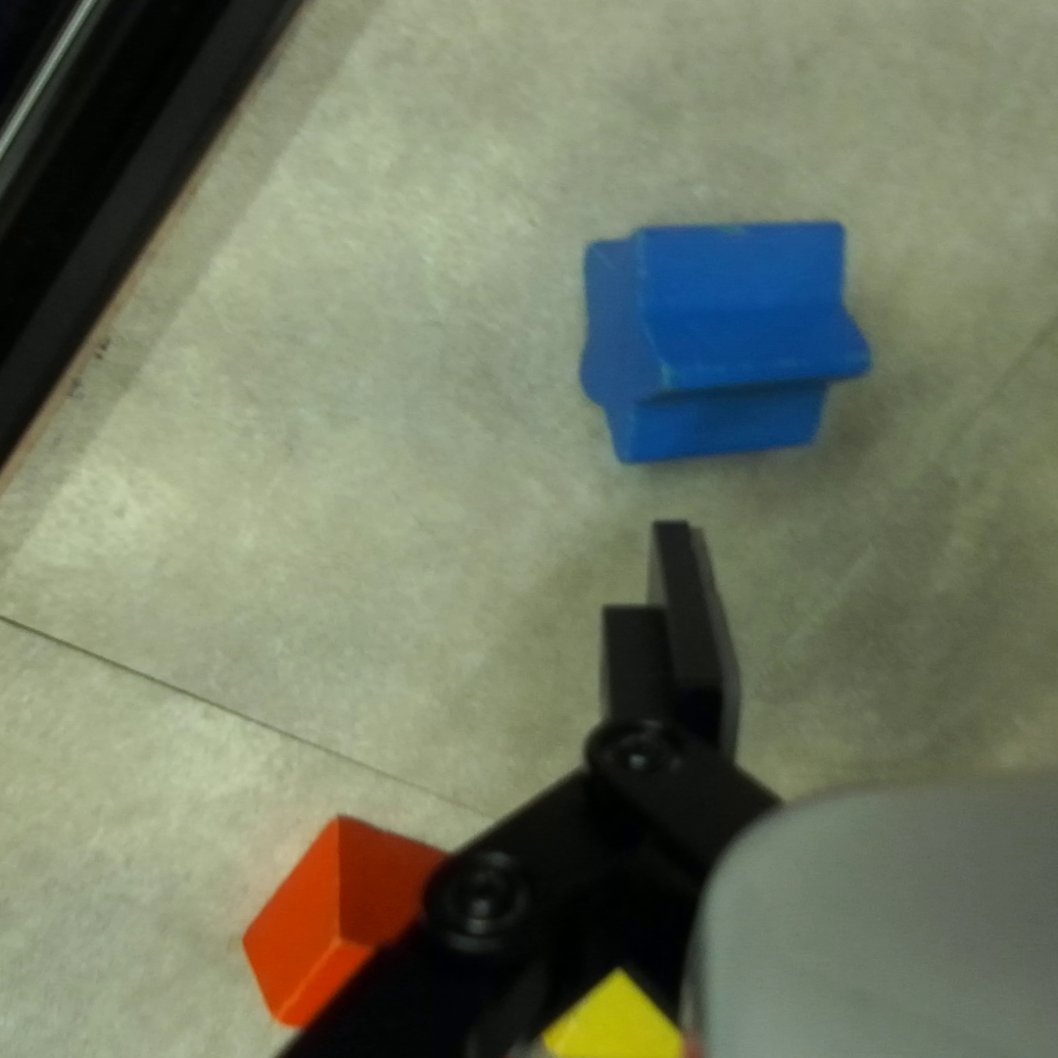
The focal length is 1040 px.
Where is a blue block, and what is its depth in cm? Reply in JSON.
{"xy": [726, 339], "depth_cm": 18.1}
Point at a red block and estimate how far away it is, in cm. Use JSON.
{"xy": [340, 909], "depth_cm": 22.0}
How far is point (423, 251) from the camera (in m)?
0.189
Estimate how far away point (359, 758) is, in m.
0.233
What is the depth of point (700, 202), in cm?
20.3
